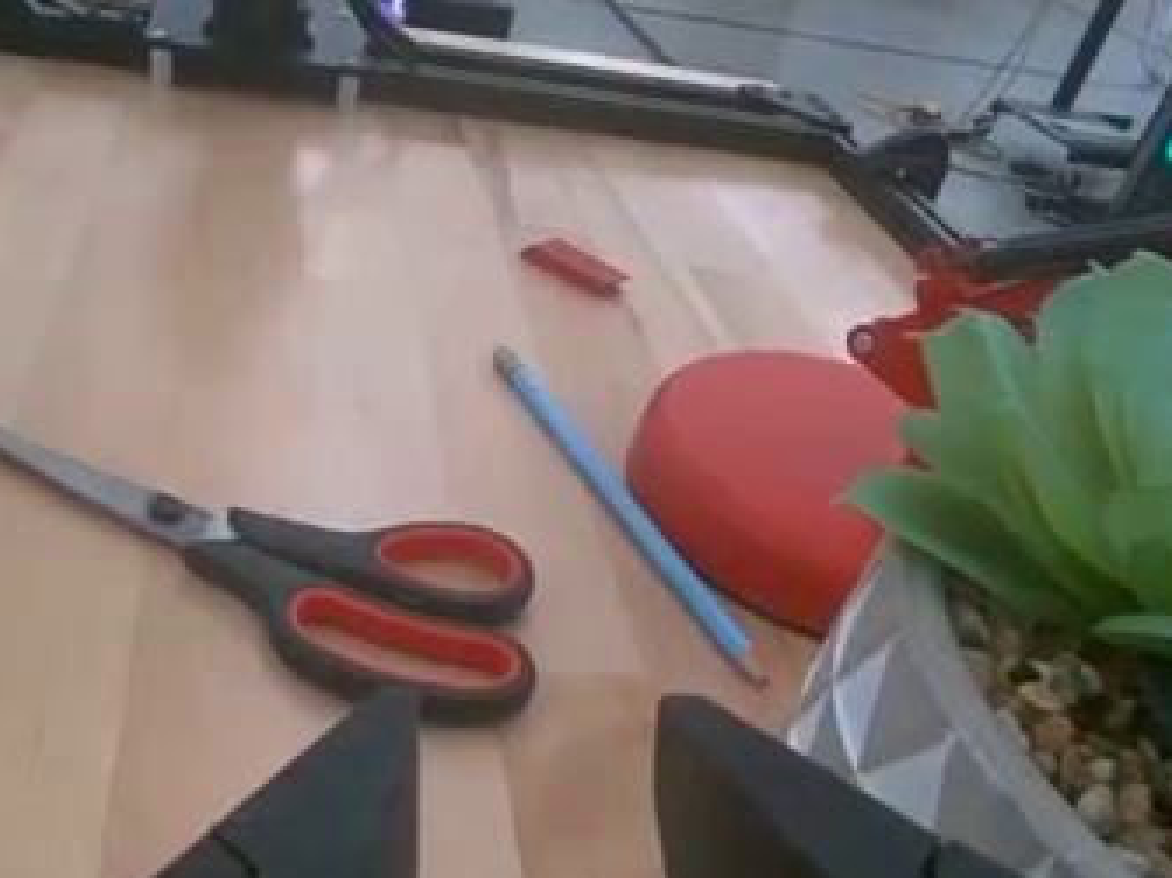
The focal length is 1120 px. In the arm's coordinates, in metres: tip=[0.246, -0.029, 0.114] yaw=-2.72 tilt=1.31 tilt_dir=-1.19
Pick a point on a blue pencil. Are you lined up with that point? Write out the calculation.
Blue pencil: pixel (620, 501)
Spot straight below the gripper: below the picture
Offset right in the picture ~ 0.067 m
Offset up in the picture ~ 0.235 m
Picture right, in the arm's axes = (cos(yaw), sin(yaw)) = (cos(-2.72), sin(-2.72)) = (-0.912, -0.409)
Picture up, in the arm's axes = (-sin(yaw), cos(yaw)) = (0.409, -0.912)
Move = offset right * picture right + offset up * picture up = 0.067 * (-0.912, -0.409) + 0.235 * (0.409, -0.912) = (0.035, -0.242) m
Target = tip + move = (0.246, -0.029) + (0.035, -0.242) = (0.281, -0.271) m
Distance to move = sqrt(0.035**2 + (-0.242)**2) = 0.245 m
Lined up (within 0.02 m)? 0.245 >= 0.02, so no
